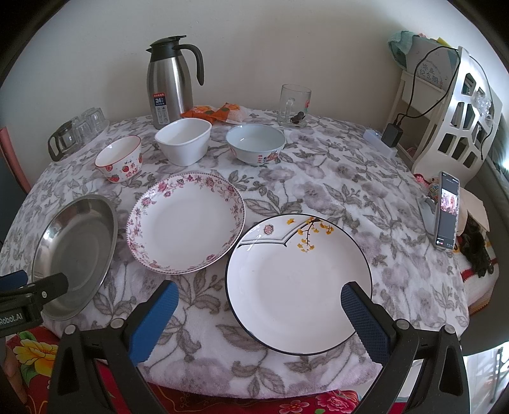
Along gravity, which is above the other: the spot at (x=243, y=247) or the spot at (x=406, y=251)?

The spot at (x=243, y=247)

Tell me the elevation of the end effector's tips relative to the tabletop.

10.9cm

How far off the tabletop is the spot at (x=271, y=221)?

2.3cm

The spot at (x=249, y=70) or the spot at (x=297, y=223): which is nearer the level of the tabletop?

The spot at (x=297, y=223)

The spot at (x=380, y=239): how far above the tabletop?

0.0cm

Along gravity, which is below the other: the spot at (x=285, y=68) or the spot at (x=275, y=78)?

The spot at (x=275, y=78)

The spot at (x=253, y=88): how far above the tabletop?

6.4cm

